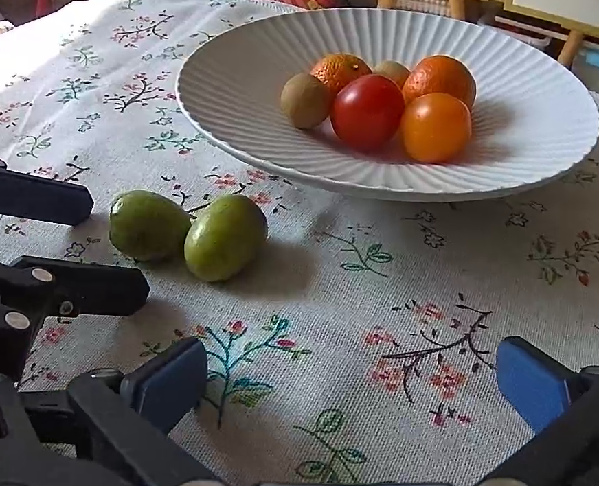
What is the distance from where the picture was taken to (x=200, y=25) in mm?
383

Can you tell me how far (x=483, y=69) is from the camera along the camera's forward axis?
27.6 centimetres

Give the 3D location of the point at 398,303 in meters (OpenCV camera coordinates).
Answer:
(0.035, 0.022, 0.178)

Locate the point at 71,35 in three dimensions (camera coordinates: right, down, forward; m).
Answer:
(-0.199, -0.173, 0.380)

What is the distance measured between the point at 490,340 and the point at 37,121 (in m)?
0.28

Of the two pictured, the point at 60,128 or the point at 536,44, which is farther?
the point at 536,44

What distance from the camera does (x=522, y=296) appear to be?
184mm

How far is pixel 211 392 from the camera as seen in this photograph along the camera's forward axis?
0.15 meters

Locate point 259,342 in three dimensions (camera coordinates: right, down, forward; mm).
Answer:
(-14, 33, 167)

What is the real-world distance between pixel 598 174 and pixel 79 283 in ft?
0.86

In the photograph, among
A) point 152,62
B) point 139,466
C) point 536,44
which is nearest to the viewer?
point 139,466

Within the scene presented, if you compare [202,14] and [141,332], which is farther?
[202,14]

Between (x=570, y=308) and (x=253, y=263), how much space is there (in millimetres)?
124

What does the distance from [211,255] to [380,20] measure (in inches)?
8.39

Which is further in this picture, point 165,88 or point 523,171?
point 165,88

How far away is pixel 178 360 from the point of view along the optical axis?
0.11 metres

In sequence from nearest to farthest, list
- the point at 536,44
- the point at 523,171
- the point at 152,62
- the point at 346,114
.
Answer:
the point at 523,171, the point at 346,114, the point at 152,62, the point at 536,44

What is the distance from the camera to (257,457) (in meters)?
0.14

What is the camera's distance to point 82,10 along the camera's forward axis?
41.5 centimetres

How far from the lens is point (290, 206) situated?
219 mm

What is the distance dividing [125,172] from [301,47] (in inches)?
5.21

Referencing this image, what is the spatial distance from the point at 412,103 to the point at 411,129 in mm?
14

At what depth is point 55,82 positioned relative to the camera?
32.2cm
